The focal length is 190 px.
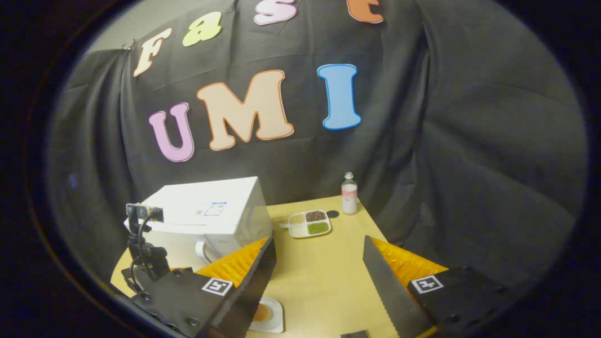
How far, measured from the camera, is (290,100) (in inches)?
24.75

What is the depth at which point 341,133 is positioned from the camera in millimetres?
692

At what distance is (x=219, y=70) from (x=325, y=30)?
454mm

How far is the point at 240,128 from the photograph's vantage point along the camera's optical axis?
66.5 cm

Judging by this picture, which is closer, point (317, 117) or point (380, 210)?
point (317, 117)

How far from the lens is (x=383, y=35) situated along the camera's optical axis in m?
0.501

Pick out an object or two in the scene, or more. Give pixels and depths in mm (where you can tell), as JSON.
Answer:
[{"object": "divided snack tray", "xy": [309, 223], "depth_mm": 654}, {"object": "small bottle", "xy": [349, 193], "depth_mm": 625}, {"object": "microwave oven", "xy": [206, 219], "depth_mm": 370}, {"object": "round wooden table", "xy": [325, 273], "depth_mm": 432}, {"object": "plate", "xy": [277, 312]}]

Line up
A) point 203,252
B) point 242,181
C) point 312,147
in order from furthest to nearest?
point 312,147 > point 242,181 > point 203,252

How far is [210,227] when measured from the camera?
343mm

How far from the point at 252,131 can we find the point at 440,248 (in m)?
1.062

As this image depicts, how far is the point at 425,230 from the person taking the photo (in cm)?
72.7

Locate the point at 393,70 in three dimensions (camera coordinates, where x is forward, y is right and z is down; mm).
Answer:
(560, 370, -464)

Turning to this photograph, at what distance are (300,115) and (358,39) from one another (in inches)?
17.76

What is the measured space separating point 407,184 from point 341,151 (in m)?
0.401

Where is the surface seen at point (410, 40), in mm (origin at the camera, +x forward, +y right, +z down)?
(483, 464, -654)

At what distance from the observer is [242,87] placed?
1.955 feet

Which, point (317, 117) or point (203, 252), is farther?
point (317, 117)

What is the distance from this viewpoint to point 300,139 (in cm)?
69.6
